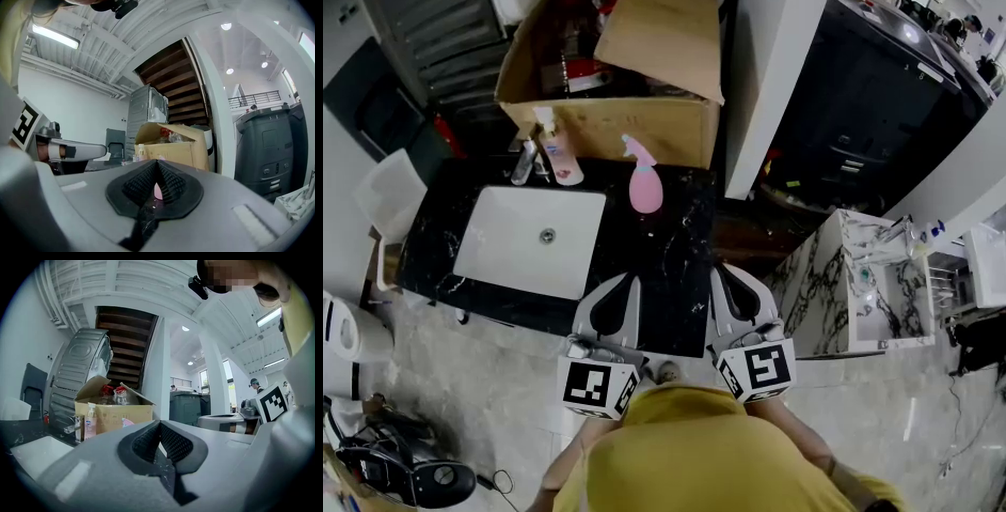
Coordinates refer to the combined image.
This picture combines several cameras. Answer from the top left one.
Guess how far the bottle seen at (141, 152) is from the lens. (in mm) 546 millimeters
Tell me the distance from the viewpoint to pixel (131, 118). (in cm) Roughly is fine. 128 centimeters
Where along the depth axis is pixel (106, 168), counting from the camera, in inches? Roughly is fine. 26 inches
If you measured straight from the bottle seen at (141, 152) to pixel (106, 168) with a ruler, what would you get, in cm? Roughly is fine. 45 centimeters
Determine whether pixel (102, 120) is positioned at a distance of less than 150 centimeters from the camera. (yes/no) No
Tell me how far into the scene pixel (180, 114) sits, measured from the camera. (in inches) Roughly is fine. 92 inches
